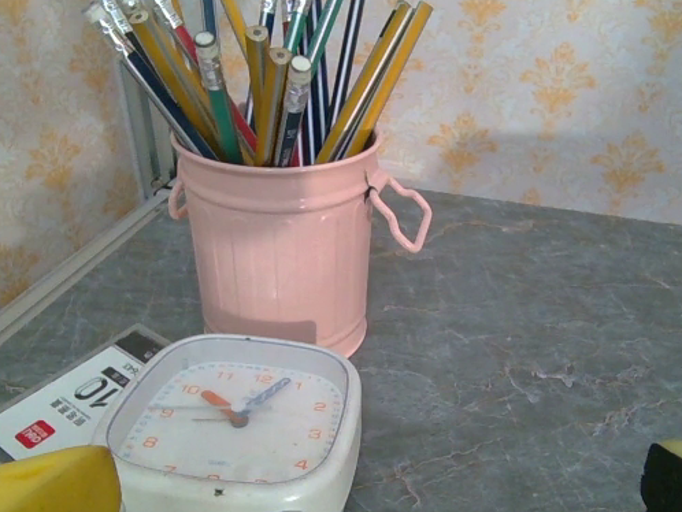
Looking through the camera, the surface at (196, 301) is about 32.8 centimetres away.
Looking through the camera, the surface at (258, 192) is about 22.1 centimetres away.
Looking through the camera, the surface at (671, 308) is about 33.3 centimetres away.
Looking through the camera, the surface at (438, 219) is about 42.8 centimetres away.
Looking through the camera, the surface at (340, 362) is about 22.8 centimetres away.
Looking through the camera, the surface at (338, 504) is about 18.4 centimetres away.
